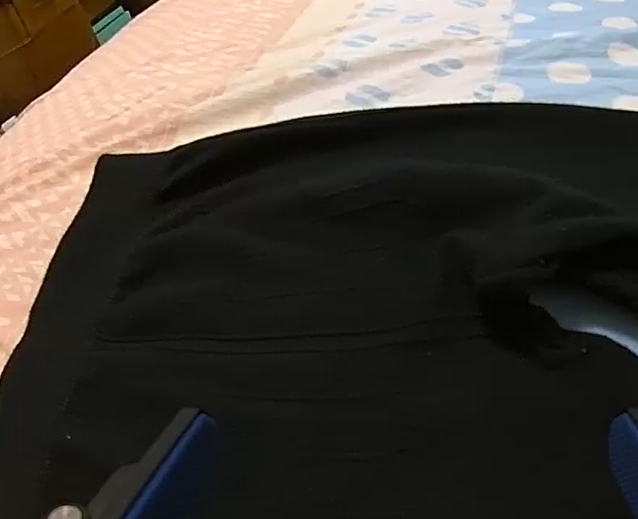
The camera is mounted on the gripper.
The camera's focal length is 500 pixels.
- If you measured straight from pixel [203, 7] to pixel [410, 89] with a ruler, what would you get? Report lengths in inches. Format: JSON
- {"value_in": 17.7}
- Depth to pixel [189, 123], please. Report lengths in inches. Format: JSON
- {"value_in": 14.2}
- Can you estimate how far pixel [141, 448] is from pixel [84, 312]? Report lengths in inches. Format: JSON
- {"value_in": 3.5}
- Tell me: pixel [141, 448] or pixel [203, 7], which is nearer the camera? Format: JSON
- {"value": "pixel [141, 448]"}
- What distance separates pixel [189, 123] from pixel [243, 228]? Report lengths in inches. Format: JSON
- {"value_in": 6.2}
